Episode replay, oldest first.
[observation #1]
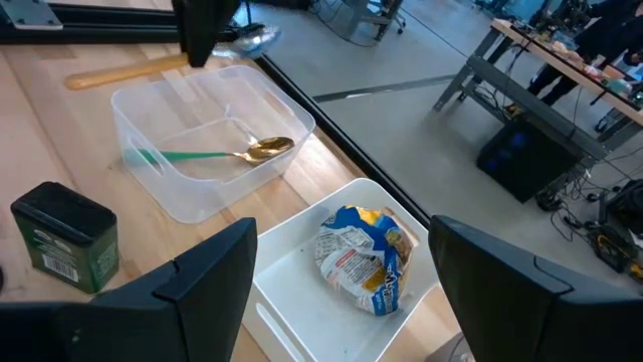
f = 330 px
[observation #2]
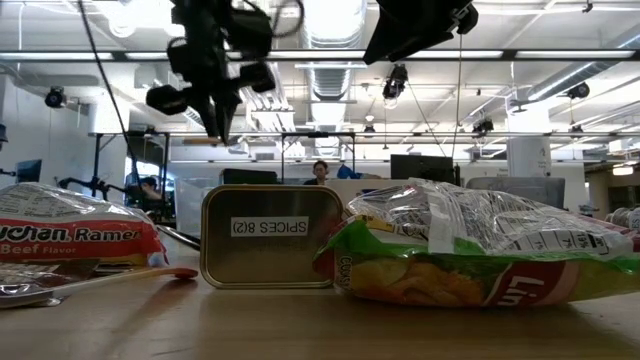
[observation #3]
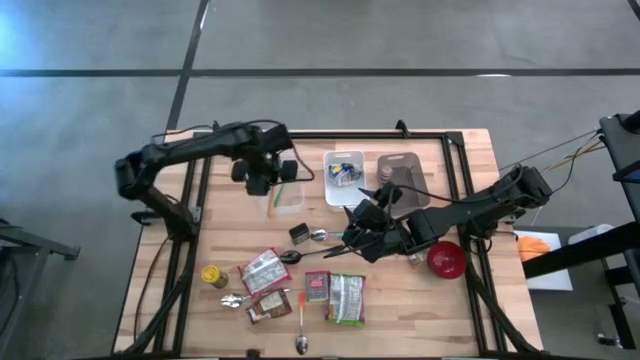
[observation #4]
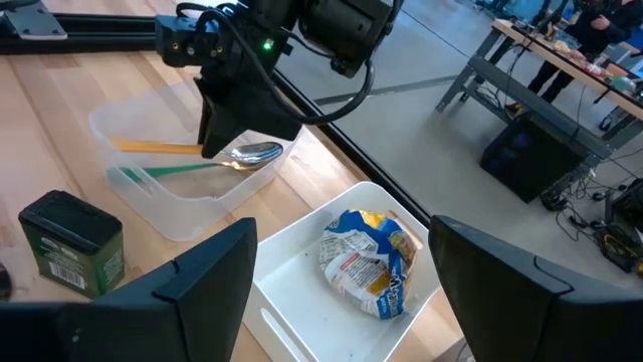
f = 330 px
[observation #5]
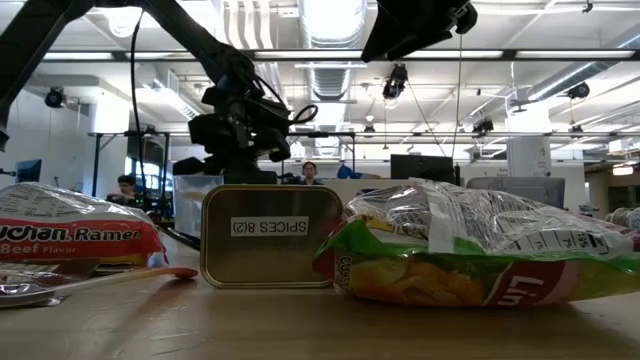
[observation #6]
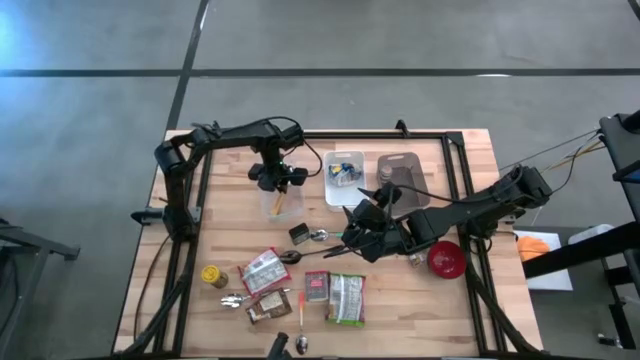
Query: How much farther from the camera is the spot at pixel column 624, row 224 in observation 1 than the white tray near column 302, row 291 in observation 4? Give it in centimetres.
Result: 224 centimetres
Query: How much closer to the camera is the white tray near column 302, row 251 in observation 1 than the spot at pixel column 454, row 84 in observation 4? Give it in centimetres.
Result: 248 centimetres
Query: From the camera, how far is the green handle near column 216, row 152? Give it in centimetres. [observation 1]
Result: 43 centimetres
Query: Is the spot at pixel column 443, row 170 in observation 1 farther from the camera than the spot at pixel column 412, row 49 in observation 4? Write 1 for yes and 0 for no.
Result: 0
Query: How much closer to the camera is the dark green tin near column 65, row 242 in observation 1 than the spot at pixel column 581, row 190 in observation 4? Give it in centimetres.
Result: 267 centimetres
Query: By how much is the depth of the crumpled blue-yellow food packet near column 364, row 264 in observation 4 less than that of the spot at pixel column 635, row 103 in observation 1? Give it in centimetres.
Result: 172 centimetres
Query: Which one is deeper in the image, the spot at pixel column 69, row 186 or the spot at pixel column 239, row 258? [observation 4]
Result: the spot at pixel column 69, row 186
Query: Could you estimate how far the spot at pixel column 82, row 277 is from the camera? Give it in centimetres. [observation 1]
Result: 25 centimetres
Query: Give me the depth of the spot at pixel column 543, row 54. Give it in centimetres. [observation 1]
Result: 219 centimetres
